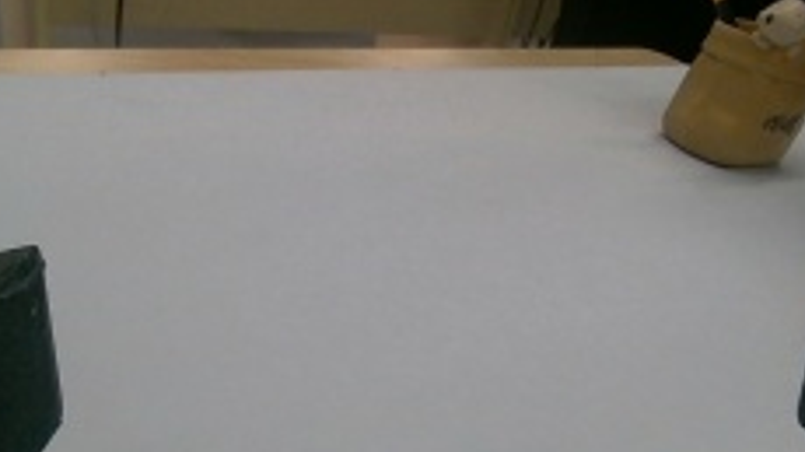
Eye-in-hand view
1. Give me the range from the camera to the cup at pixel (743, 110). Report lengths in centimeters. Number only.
45.2
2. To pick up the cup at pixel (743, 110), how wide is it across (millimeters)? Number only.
73
